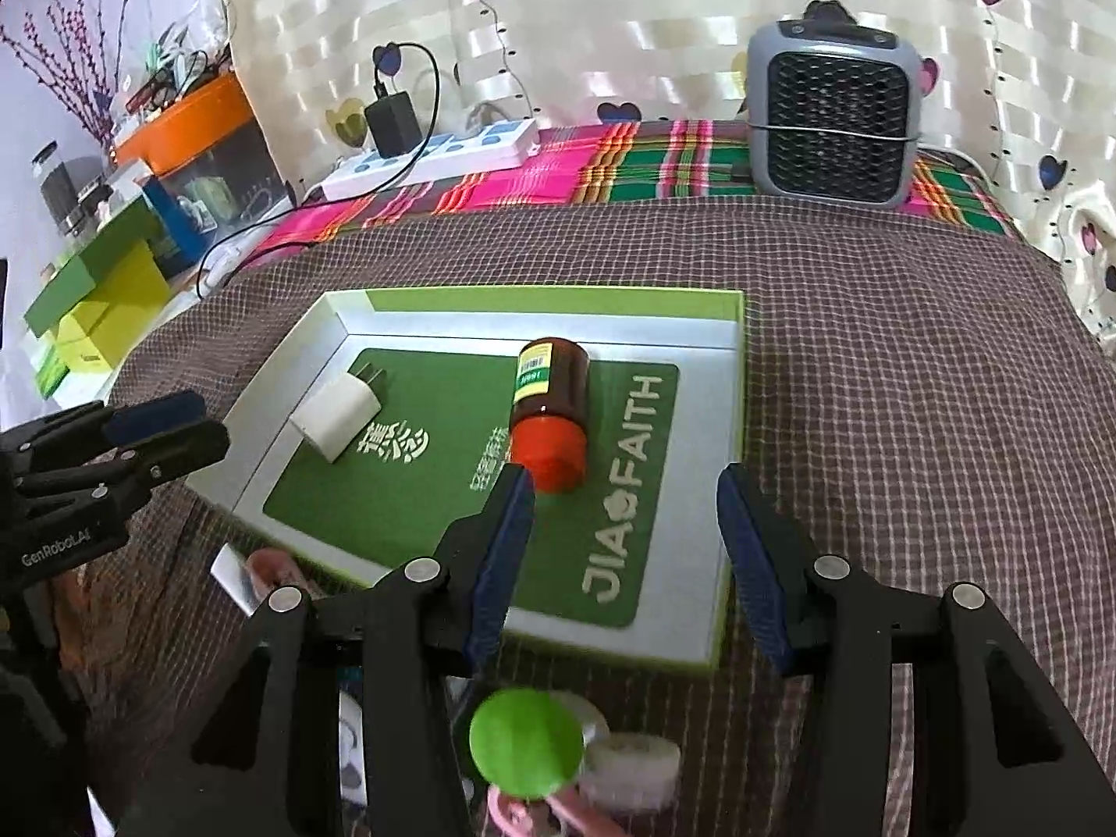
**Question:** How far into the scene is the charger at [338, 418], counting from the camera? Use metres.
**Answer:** approximately 0.20 m

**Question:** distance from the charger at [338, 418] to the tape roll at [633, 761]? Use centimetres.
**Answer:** approximately 19 cm

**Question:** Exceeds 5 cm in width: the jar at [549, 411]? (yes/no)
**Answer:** no

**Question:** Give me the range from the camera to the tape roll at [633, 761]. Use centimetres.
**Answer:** approximately 9 cm

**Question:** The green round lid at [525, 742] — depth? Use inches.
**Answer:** approximately 4 in

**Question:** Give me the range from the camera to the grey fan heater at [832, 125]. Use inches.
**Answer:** approximately 10 in

